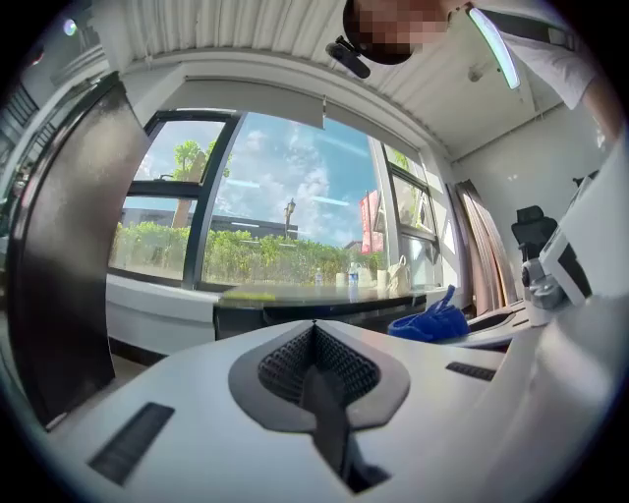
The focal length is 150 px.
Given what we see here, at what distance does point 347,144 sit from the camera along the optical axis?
5.296ft

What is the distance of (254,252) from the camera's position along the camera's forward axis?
100.2 centimetres

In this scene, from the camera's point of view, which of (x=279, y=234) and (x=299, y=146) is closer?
(x=279, y=234)

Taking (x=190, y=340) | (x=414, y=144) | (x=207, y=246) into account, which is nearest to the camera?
(x=190, y=340)

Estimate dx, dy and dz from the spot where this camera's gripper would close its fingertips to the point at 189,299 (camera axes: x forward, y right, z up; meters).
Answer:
(0.408, -0.548, -0.169)

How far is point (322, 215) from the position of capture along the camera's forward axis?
1274mm

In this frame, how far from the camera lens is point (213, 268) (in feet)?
2.882

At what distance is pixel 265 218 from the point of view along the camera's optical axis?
108.5 centimetres

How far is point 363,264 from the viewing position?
1325 millimetres

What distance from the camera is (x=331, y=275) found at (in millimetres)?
1187

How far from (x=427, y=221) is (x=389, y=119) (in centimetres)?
159.2

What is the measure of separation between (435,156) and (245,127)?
2.887 m

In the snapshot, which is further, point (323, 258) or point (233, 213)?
point (323, 258)

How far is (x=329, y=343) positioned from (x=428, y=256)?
227.9cm

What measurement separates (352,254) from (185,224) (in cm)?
136.3

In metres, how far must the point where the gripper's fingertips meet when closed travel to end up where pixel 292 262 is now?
0.993

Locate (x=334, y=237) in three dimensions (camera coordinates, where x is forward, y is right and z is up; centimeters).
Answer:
(127.1, 18.7, 9.6)

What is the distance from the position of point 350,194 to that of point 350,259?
0.687 m

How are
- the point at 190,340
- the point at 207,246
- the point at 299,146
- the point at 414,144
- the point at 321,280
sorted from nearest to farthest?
the point at 190,340
the point at 207,246
the point at 321,280
the point at 299,146
the point at 414,144

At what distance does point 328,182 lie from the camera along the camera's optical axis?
1384 mm

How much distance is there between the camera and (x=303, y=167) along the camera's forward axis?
1.312m

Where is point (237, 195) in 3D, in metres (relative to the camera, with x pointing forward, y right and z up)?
(1.038, -0.584, 0.412)

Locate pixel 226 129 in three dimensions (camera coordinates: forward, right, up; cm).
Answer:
(107.3, -83.0, 114.7)

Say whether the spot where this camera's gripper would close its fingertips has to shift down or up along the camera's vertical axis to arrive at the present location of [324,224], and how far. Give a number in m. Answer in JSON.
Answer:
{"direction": "up", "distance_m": 0.259}

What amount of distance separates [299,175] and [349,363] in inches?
55.92

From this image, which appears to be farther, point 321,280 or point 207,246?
point 321,280

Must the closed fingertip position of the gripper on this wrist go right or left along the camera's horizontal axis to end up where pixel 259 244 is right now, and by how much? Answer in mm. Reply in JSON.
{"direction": "left", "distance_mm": 389}
